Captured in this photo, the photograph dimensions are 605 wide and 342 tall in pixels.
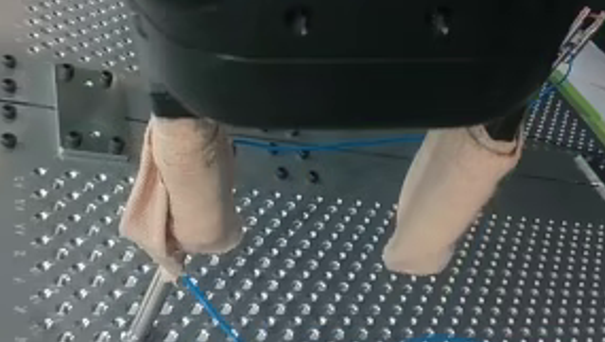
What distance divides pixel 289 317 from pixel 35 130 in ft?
0.737

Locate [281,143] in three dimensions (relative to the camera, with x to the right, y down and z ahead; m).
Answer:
(-0.019, -0.025, 0.574)

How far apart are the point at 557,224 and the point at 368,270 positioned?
27.7 cm

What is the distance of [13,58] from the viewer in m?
0.501

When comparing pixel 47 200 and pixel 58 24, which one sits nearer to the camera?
pixel 47 200

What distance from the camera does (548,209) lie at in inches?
27.32

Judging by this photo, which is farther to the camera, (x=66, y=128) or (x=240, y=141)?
(x=240, y=141)

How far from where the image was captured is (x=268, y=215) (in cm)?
49.8

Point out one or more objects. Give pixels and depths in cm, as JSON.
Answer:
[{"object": "short metal post", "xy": [151, 302], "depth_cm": 34.5}]

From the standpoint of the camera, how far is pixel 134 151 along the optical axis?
1.598ft

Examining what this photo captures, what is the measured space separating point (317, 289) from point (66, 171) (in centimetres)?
19.5

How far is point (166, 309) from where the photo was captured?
1.309ft

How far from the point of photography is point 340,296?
0.470m

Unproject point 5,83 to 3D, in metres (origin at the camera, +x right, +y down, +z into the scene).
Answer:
(-0.220, -0.064, 0.475)

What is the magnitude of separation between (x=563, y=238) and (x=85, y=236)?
0.477 m

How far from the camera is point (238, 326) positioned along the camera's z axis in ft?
1.351

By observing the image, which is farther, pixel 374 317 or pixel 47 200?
pixel 374 317

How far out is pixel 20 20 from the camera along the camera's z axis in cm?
54.2
